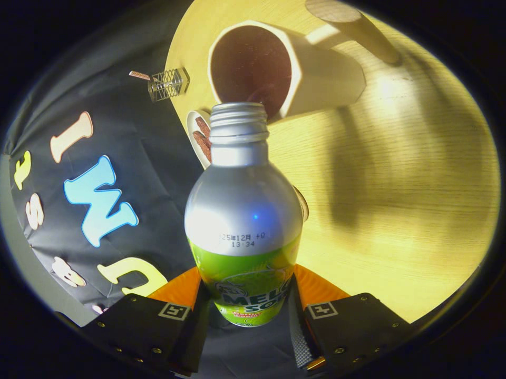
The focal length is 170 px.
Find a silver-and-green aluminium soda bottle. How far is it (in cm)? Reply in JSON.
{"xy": [243, 220], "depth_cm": 7.2}
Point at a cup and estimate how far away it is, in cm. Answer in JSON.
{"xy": [297, 88], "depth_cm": 7.9}
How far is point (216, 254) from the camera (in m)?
0.08
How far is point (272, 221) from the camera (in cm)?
7.5
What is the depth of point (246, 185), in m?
0.07
